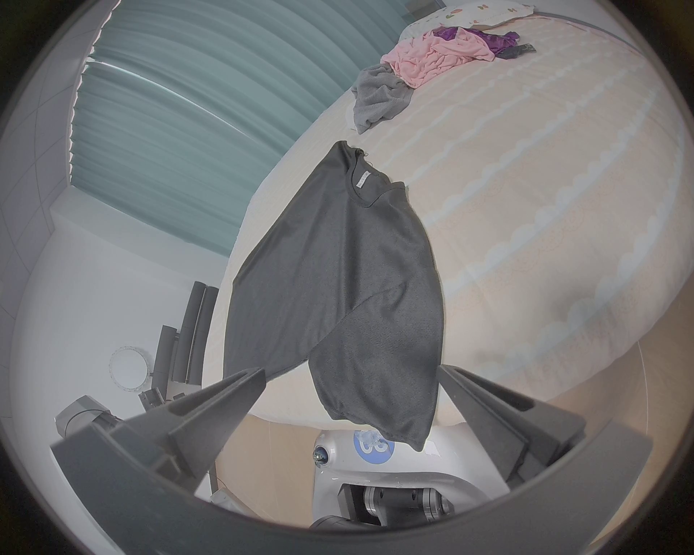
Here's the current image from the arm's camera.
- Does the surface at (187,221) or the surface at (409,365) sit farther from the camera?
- The surface at (187,221)
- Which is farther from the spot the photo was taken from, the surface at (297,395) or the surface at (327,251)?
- The surface at (327,251)
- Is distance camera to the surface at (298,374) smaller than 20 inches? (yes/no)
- Yes
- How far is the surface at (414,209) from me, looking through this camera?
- 8.2 inches
